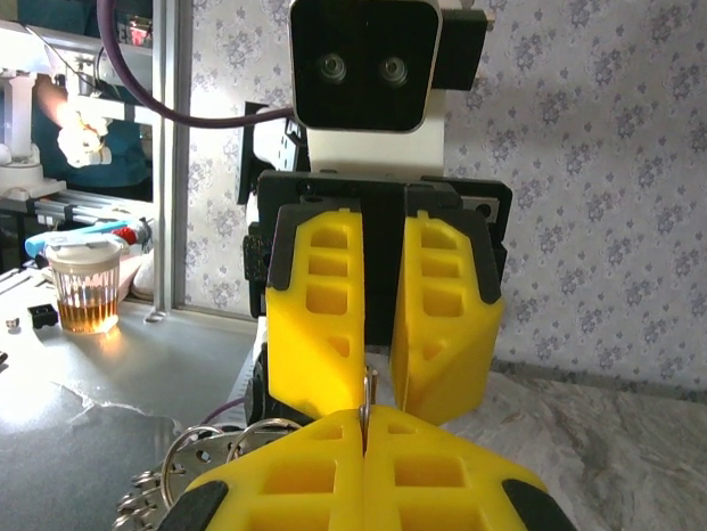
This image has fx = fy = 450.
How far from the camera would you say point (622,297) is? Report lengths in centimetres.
Approximately 74.5 centimetres.
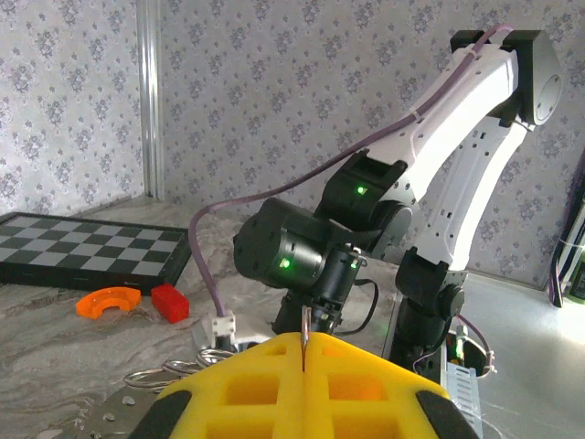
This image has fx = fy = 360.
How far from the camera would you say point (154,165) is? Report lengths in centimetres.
Approximately 101.4 centimetres.
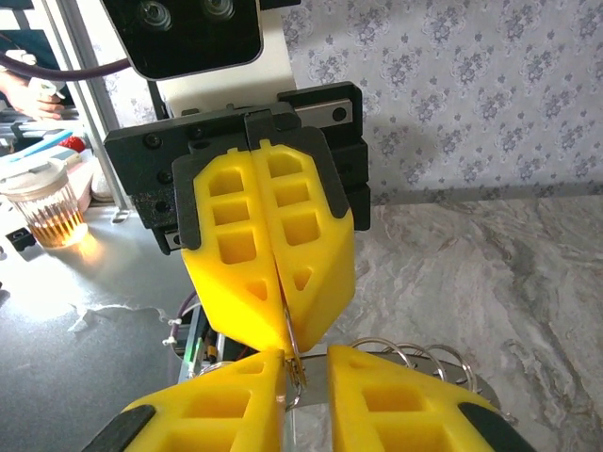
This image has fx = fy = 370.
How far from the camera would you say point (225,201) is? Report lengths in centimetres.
Approximately 11.1 centimetres.
